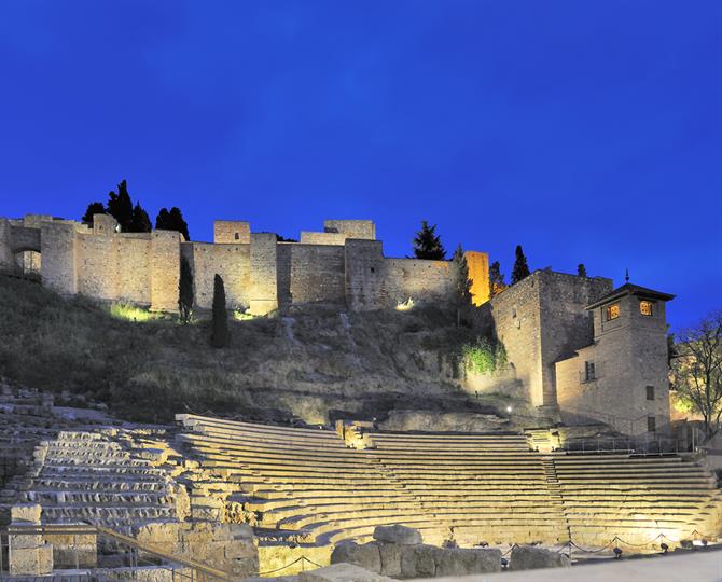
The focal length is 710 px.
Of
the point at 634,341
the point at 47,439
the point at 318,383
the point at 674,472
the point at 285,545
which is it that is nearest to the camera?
the point at 285,545

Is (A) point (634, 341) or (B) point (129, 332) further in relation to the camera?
(B) point (129, 332)

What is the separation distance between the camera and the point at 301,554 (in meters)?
12.3

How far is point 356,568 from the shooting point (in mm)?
6246

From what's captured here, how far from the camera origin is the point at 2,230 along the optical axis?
41812 mm

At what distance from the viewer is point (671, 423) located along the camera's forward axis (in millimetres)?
32406

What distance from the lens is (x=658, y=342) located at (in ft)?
102

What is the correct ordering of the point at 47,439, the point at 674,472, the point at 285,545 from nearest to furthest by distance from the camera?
the point at 285,545 < the point at 47,439 < the point at 674,472

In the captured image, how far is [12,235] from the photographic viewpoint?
4269 centimetres

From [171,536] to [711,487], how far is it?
1837 cm

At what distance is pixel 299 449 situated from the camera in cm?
2217

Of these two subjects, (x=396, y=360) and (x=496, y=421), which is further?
(x=396, y=360)

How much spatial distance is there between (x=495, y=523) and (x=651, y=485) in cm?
548

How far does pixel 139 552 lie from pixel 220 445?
9861 mm

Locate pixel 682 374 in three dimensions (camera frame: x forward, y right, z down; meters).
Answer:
(34.75, 15.76, 4.09)

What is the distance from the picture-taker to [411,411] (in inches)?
1280

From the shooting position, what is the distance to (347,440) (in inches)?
1014

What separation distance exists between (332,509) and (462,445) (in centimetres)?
960

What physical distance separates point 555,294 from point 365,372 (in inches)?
428

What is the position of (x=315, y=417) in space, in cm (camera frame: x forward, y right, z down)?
(3366, -217, 601)

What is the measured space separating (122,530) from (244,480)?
7.41m

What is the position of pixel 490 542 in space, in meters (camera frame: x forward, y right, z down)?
(21.14, 3.87, 7.50)

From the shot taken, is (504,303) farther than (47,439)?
Yes
